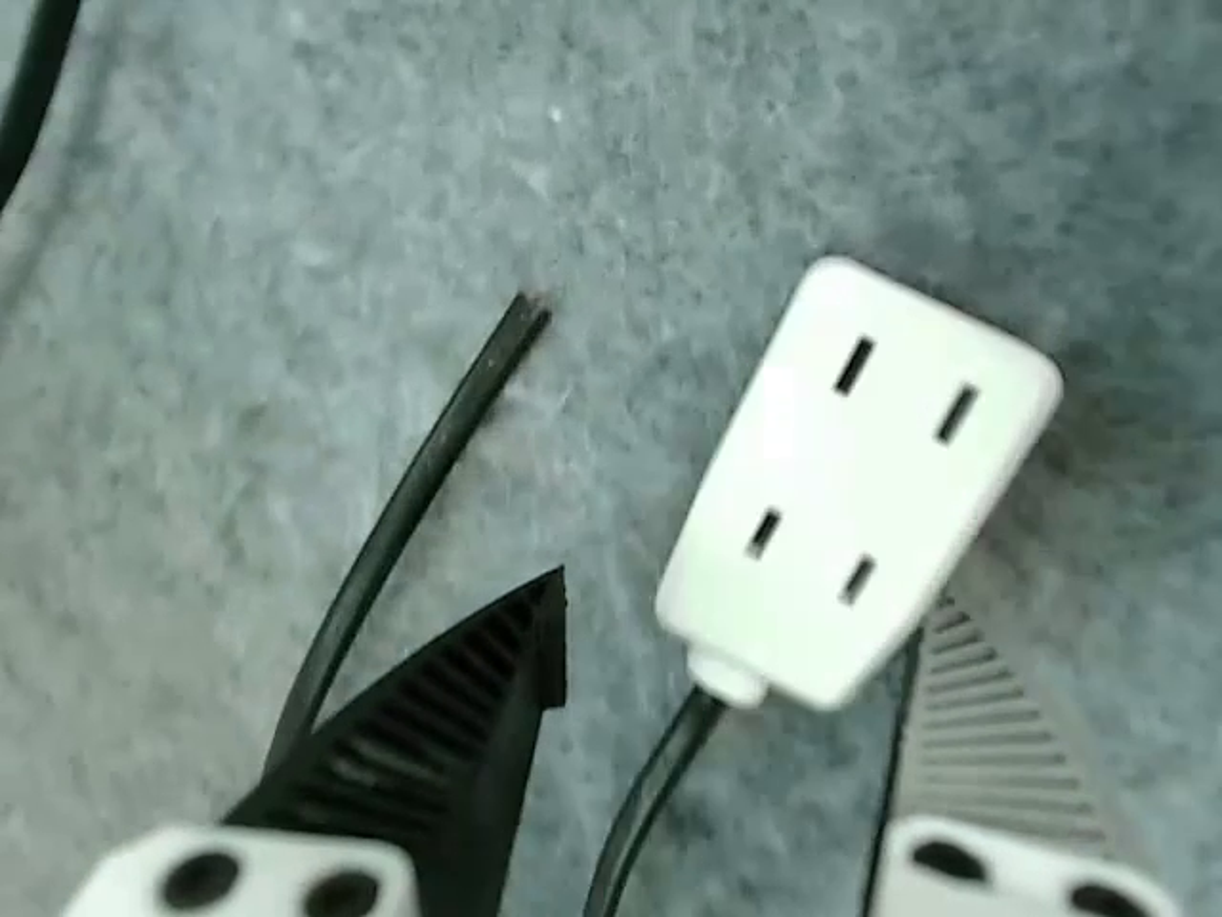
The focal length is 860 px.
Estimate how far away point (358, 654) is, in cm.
14.5
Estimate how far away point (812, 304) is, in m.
0.096
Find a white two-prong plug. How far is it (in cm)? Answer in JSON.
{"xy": [888, 419], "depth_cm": 9.7}
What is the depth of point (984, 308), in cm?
10.6
